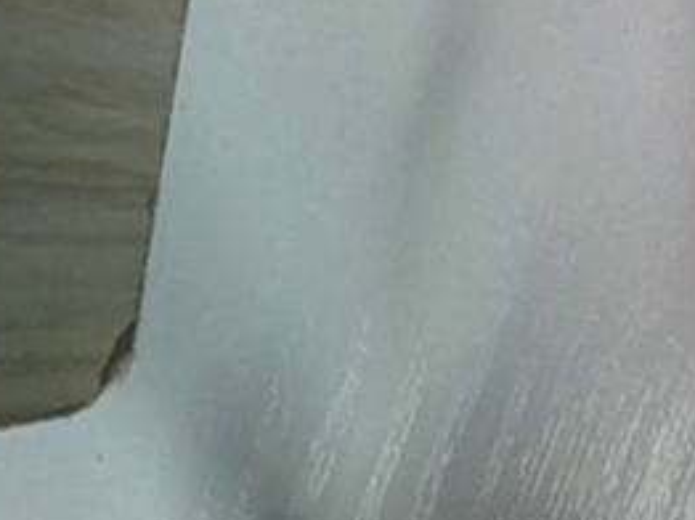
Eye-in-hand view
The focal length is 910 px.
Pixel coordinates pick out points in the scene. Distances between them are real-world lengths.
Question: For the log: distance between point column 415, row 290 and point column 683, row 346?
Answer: I'd say 2.6 centimeters.

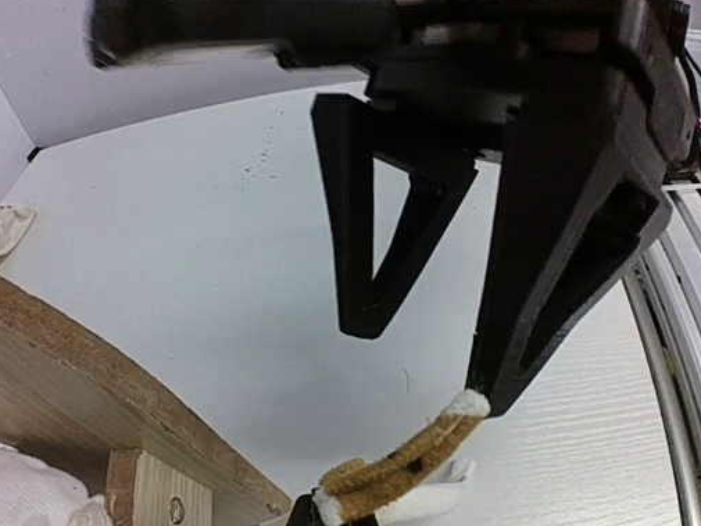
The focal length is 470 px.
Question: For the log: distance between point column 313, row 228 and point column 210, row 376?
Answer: I'd say 14.2 centimeters.

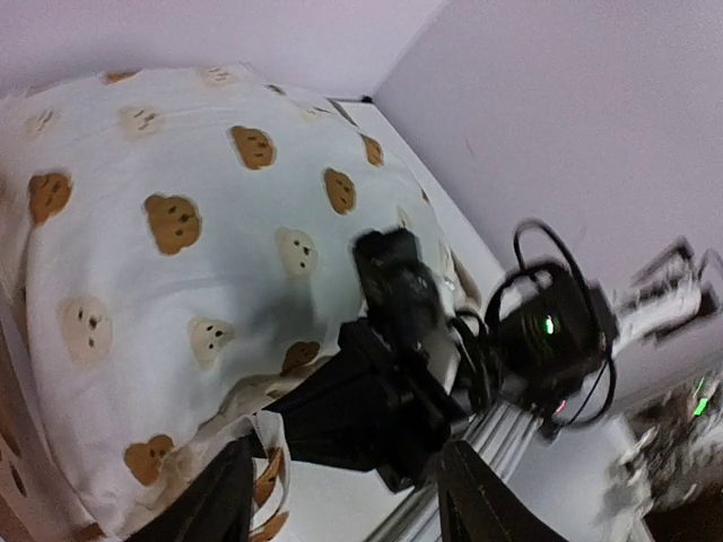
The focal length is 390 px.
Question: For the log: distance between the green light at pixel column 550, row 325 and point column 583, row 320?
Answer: I'd say 2.2 centimeters.

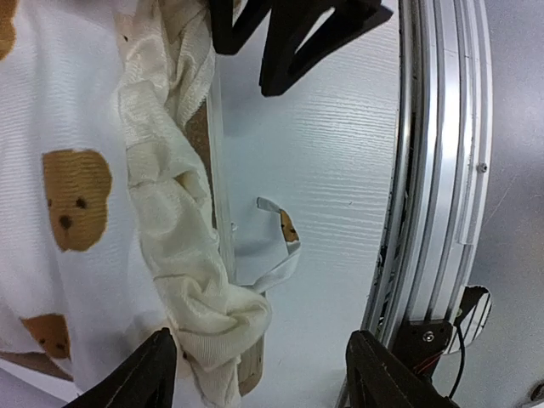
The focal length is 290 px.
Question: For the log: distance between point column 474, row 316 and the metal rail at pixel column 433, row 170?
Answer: I'd say 20.1 centimeters.

